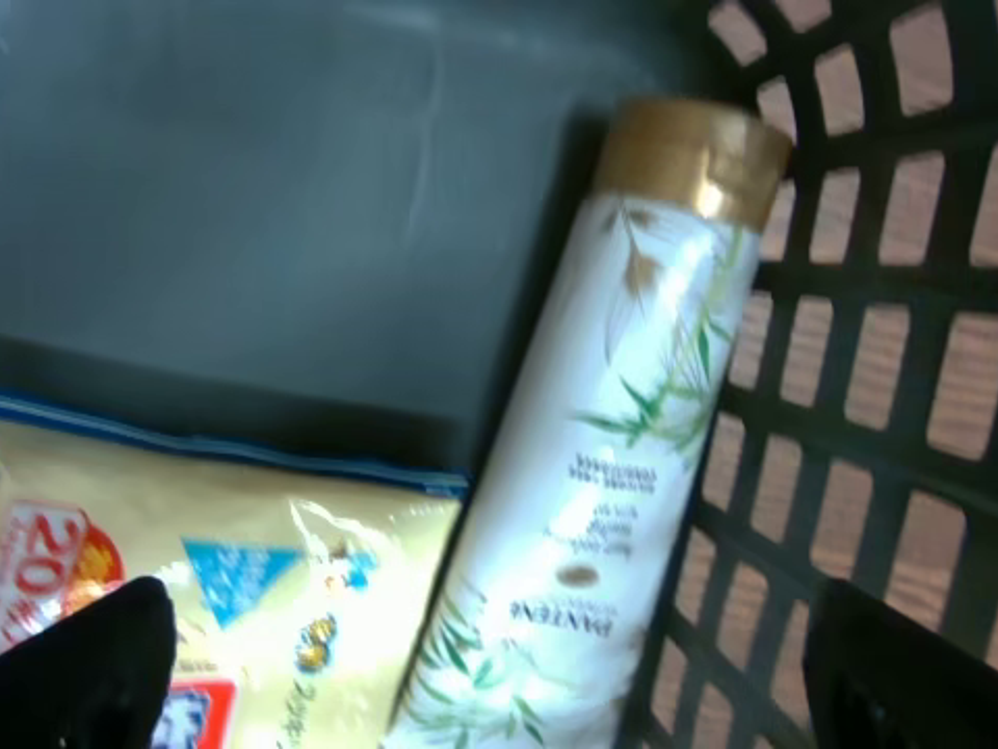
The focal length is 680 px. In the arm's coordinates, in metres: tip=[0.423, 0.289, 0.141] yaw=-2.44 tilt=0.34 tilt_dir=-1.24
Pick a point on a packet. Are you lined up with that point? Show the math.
Packet: at (290, 541)
Going straight down, the gripper lands at: (427, 430)
Offset right in the image ≈ -0.040 m
Offset up in the image ≈ -0.029 m
Image right, in the arm's axes = (cos(yaw), sin(yaw)) = (cos(-2.44), sin(-2.44)) = (-0.764, -0.645)
Image up, in the arm's axes = (-sin(yaw), cos(yaw)) = (0.645, -0.764)
Move = offset right × image right + offset up × image up = -0.040 × (-0.764, -0.645) + (-0.029) × (0.645, -0.764) = (0.012, 0.048) m
Target = tip + move = (0.423, 0.289) + (0.012, 0.048) = (0.435, 0.337) m
Distance to move = √(0.012² + 0.048²) = 0.049 m
Lined up (within 0.02 m)? 0.049 ≥ 0.02, so no
